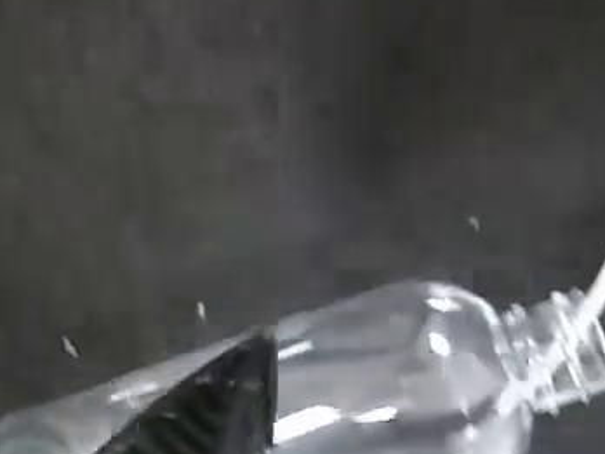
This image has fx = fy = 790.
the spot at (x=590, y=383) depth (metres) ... 0.166
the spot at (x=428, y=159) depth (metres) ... 0.138
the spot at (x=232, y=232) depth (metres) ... 0.147
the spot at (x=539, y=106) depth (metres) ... 0.133
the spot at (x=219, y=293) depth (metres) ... 0.155
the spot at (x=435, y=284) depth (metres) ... 0.152
